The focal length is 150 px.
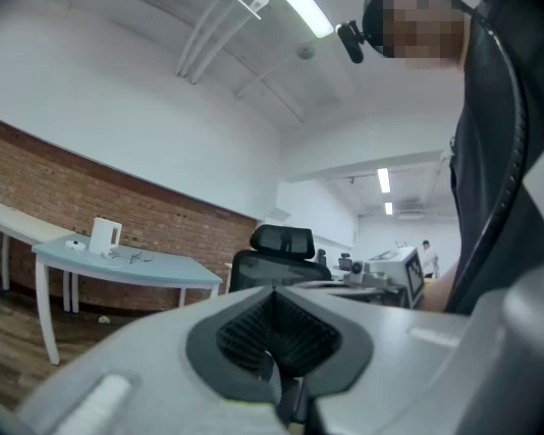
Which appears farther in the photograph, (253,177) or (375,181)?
(375,181)

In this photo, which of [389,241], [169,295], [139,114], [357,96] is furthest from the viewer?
[389,241]

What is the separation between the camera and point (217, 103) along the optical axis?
65.59 inches

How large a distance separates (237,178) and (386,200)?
5.119 metres

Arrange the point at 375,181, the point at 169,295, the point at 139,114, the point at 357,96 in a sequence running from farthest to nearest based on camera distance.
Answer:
1. the point at 375,181
2. the point at 357,96
3. the point at 169,295
4. the point at 139,114

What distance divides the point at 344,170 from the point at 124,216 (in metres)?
2.530

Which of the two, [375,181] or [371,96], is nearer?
[371,96]

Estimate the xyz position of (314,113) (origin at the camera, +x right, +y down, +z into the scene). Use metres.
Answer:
(0.703, -1.683, 2.156)

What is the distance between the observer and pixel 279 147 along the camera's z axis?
8.480 feet

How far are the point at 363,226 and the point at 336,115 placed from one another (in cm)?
539.5

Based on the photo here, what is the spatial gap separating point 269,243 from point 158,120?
1656 millimetres

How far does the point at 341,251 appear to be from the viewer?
16.394 ft

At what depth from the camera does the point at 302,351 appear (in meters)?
0.074

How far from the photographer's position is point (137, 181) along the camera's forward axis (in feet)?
3.908

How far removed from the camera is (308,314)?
72mm

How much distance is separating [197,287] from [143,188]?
114.6 cm

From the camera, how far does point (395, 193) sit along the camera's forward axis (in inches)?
159.53

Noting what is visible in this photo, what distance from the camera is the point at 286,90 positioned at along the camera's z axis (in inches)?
73.24

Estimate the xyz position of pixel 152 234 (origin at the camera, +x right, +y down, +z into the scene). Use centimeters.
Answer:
(-122.3, 18.9, 131.9)

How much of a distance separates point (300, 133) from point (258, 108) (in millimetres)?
797

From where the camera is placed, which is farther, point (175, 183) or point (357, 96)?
point (357, 96)

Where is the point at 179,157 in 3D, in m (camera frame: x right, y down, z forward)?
(-0.970, -0.633, 1.392)

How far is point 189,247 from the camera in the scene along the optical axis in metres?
1.624
